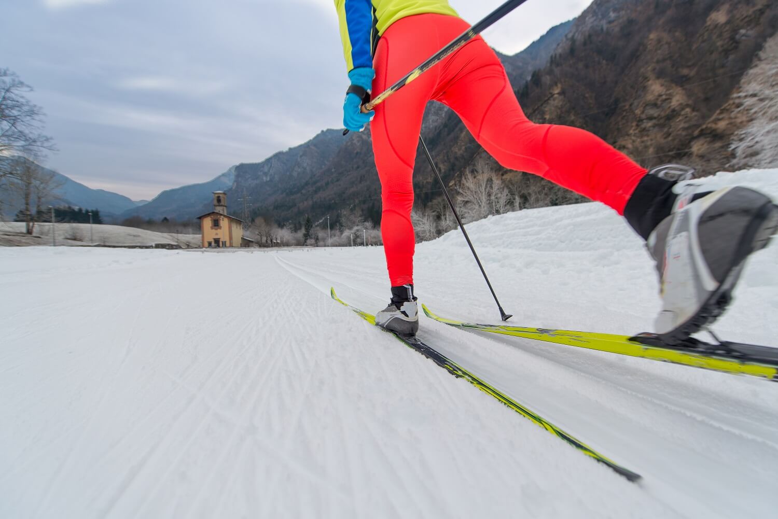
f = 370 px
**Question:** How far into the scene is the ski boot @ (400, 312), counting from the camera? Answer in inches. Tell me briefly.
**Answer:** In this image, the depth of the ski boot @ (400, 312) is roughly 45 inches.

